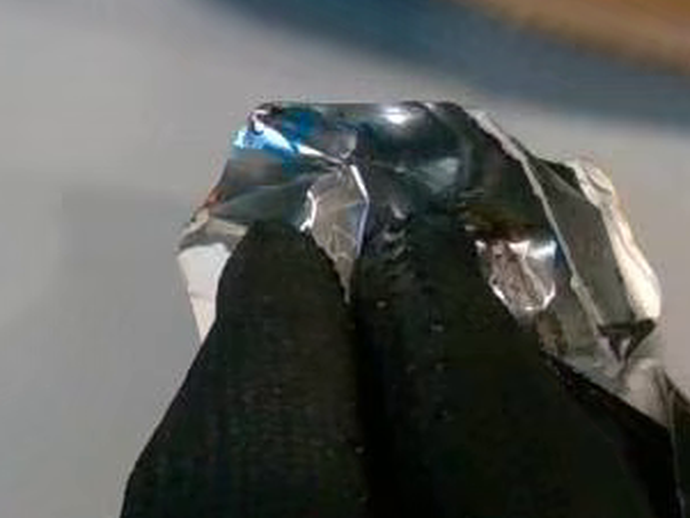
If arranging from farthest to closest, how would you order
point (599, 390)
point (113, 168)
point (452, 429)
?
1. point (113, 168)
2. point (599, 390)
3. point (452, 429)

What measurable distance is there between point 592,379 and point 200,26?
8.7cm

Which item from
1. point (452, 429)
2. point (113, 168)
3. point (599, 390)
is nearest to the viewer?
point (452, 429)

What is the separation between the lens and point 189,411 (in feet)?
0.214

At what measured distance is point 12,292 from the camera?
0.399 feet

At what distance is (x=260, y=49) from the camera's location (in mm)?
147

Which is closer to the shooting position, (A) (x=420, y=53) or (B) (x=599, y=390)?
(B) (x=599, y=390)

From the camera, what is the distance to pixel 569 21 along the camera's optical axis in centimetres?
13.1

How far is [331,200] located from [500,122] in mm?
43

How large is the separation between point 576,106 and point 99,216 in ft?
0.241

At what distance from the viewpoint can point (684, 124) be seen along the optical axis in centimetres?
14.2

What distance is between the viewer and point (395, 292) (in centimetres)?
8.3

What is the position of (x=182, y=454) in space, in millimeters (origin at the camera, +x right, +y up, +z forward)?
(-11, -13, 62)

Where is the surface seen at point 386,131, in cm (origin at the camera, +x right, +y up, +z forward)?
(0.5, 1.5, 11.0)

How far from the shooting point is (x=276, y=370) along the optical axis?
66 mm

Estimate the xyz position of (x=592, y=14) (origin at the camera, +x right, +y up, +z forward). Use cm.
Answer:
(3.5, 3.5, 13.4)

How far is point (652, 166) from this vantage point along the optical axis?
13.6 centimetres

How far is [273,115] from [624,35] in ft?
0.173

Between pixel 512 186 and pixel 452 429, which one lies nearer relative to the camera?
pixel 452 429

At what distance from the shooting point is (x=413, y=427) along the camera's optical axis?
0.066 metres

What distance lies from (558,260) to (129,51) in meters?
0.077

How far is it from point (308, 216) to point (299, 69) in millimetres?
44

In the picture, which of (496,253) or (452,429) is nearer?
(452,429)
